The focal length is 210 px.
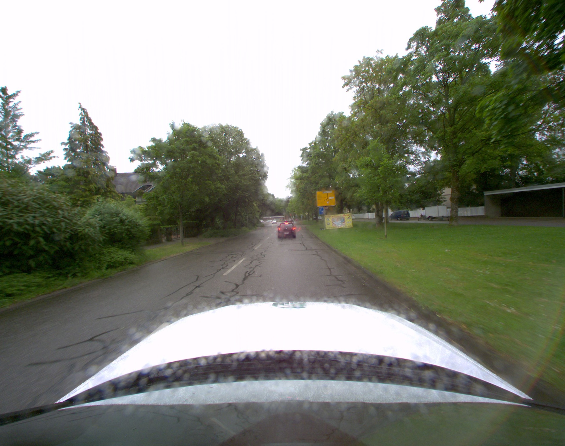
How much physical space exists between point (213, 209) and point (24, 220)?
84.1 ft

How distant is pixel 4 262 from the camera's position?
5.16 metres

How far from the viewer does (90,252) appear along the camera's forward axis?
7.08 meters

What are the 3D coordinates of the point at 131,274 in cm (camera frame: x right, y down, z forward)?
(-541, 182, 739)

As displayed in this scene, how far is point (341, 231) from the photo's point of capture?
21.4 meters

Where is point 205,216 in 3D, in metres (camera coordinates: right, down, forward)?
(-11.36, -0.78, 29.46)

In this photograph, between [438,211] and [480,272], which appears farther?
[438,211]

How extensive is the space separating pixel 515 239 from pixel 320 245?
342 inches

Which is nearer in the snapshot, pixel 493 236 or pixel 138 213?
pixel 138 213

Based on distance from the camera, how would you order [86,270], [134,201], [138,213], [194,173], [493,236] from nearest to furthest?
[86,270], [138,213], [493,236], [194,173], [134,201]

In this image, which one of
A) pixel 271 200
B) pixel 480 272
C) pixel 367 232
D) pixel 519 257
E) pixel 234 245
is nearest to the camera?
pixel 480 272

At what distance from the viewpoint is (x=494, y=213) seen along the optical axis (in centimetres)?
2759

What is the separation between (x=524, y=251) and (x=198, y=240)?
2131cm

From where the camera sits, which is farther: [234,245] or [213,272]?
[234,245]

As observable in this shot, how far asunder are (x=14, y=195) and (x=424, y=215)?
39.5 m

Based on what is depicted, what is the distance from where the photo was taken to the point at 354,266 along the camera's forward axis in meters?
7.16

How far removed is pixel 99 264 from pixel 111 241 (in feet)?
4.59

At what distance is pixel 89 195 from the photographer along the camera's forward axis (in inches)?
700

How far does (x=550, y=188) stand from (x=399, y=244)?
1030 inches

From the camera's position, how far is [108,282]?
698 cm

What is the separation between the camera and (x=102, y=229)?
8048 mm

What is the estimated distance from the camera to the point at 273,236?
70.4ft

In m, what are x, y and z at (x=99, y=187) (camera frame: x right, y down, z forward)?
(-16.06, -2.91, 18.16)
